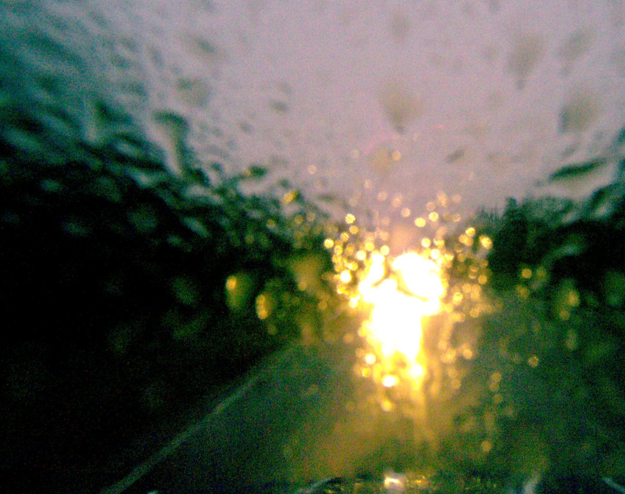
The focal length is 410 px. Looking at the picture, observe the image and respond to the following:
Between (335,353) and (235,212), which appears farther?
(235,212)

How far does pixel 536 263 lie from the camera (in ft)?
90.5

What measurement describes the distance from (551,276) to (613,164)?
8498 millimetres

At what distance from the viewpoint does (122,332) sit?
11.5 metres

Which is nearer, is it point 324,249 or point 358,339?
point 358,339

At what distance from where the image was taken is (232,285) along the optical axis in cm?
2120

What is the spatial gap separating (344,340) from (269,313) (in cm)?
812

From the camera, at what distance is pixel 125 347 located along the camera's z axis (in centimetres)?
1121

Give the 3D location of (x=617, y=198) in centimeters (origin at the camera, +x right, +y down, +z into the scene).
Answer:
(1616, -266, 1935)

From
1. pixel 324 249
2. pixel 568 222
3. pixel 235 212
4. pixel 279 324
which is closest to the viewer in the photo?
pixel 279 324

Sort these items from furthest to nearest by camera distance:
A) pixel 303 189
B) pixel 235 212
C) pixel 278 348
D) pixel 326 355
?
1. pixel 303 189
2. pixel 235 212
3. pixel 278 348
4. pixel 326 355

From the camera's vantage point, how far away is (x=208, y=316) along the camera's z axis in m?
16.0

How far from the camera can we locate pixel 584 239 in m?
20.2

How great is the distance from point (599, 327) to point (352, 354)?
21.3 feet

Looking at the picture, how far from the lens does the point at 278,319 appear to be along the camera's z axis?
15.0 meters

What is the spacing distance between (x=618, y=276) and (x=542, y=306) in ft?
18.9

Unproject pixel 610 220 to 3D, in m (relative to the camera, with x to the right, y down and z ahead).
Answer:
(14.06, -1.33, 17.18)

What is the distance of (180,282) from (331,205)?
4527 cm

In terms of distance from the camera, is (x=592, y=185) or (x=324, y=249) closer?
(x=592, y=185)

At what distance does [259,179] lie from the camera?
228 feet

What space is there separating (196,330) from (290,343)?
5.73m

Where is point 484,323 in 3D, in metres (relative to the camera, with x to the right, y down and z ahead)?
(4.76, 2.15, 10.68)

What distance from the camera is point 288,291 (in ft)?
85.8
